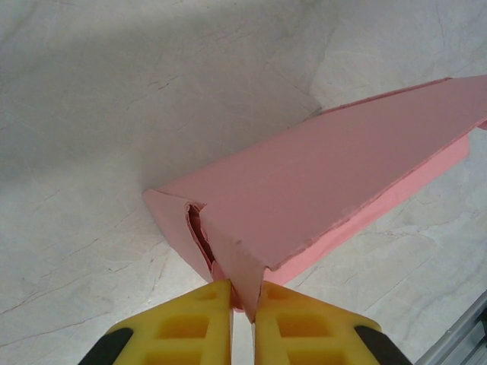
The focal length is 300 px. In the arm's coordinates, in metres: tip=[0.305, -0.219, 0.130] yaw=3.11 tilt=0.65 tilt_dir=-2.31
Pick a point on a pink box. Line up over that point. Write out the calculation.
Pink box: at (259, 214)
Spot straight below the gripper: (167, 244)
Error right in the image ~ 0.002 m
Error up in the image ~ 0.026 m
Image right, in the arm's axes = (cos(yaw), sin(yaw)) = (cos(3.11), sin(3.11)) = (-1.000, 0.032)
Image up, in the arm's axes = (-sin(yaw), cos(yaw)) = (-0.032, -1.000)
Move = error right * image right + error up * image up = 0.002 * (-1.000, 0.032) + 0.026 * (-0.032, -1.000) = (-0.003, -0.026) m
Goal = tip + move = (0.305, -0.219) + (-0.003, -0.026) = (0.302, -0.245) m
Length of the move = sqrt((-0.003)**2 + (-0.026)**2) = 0.026 m
Already lined up (within 0.02 m)? 0.026 >= 0.02, so no
